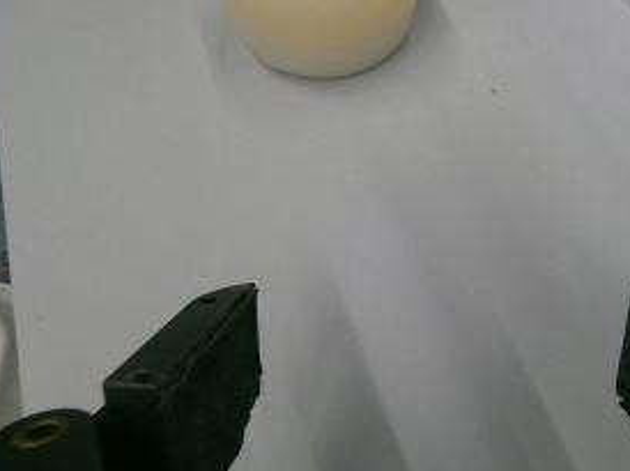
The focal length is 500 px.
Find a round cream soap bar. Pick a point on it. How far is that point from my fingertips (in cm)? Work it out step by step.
Where the fingertips would meet: pixel (429, 304), depth ≈ 11.2 cm
Round cream soap bar: pixel (320, 40), depth ≈ 15.4 cm
Forward = object depth − fingertip depth = 15.4 − 11.2 = 4.2 cm
Right of the fingertips ≈ -3.0 cm
Down from the fingertips ≈ -7.9 cm
Straight-line distance = √(forward² + right² + down²) = √(4.2² + (-3.0)² + (-7.9)²) = 9.4 cm
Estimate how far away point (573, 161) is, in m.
0.155
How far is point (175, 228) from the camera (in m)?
0.150
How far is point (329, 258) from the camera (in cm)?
14.4
